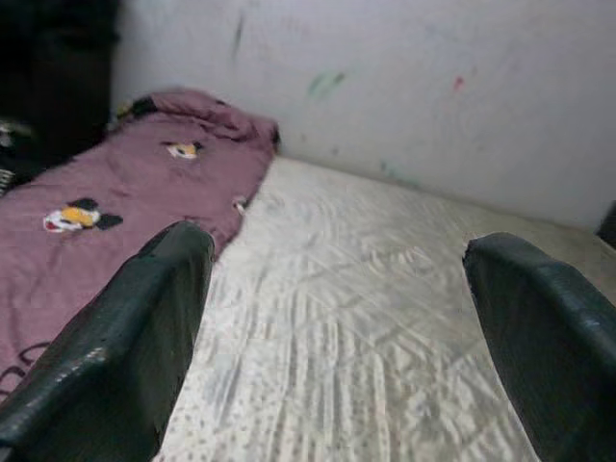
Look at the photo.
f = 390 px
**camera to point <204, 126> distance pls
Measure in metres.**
1.237m.

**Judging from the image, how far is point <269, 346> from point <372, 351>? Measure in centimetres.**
16.8cm.

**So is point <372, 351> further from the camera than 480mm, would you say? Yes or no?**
Yes.

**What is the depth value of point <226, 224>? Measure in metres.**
0.826m.

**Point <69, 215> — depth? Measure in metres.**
0.728m.

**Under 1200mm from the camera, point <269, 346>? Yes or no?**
Yes.

